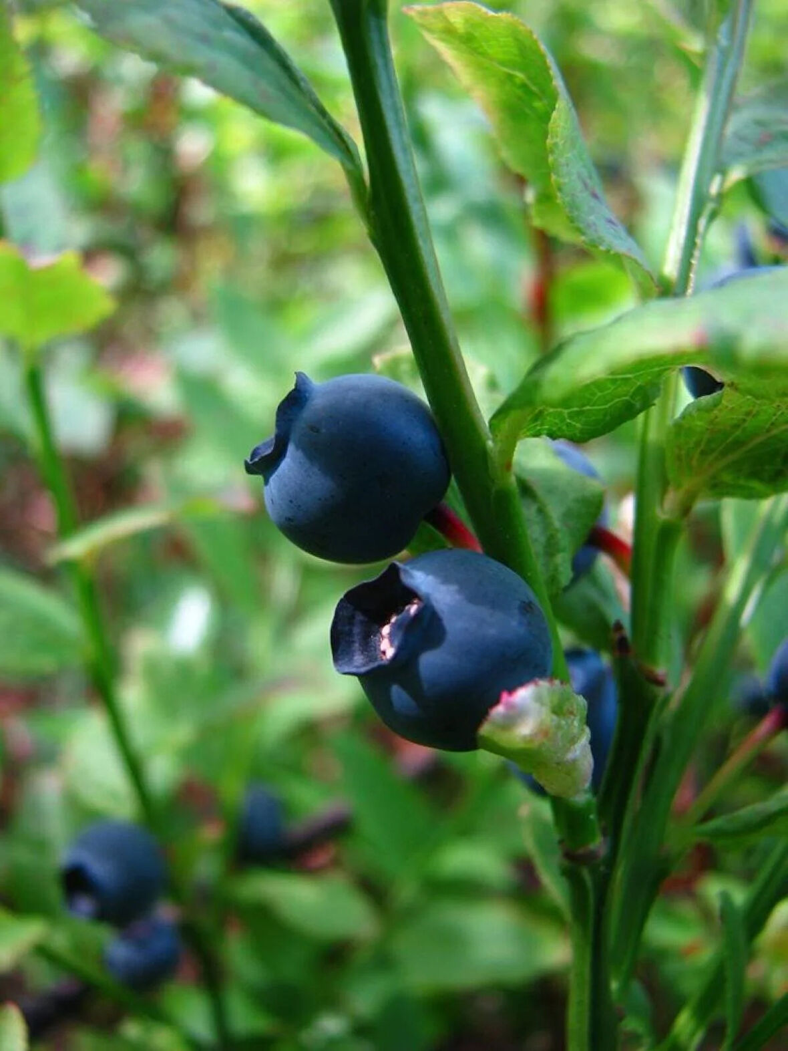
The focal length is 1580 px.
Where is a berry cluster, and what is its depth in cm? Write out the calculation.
Pixel: (416, 603)
Edges: (300, 373), (485, 717)
Apparent size = √((485 − 300)² + (717 − 373)²) = 391 px
Actual size ≈ 1.5 cm
Depth = focal length × actual size ÷ apparent size = 1580 × 1.5 ÷ 391 = 6.1 cm
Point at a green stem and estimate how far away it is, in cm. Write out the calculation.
Pixel: (84, 588)
Edges: (27, 361), (153, 827)
Apparent size = √((153 − 27)² + (827 − 361)²) = 483 px
Actual size ≈ 3.3 cm
Depth = focal length × actual size ÷ apparent size = 1580 × 3.3 ÷ 483 = 10.8 cm
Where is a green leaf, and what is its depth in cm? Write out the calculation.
Pixel: (476, 946)
Edges: (392, 948), (566, 946)
Apparent size = √((566 − 392)² + (948 − 946)²) = 174 px
Actual size ≈ 1.3 cm
Depth = focal length × actual size ÷ apparent size = 1580 × 1.3 ÷ 174 = 11.8 cm
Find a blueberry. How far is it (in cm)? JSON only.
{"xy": [441, 645], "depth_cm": 6.0}
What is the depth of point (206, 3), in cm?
6.3
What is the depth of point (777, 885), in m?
0.074
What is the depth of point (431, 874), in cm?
12.9
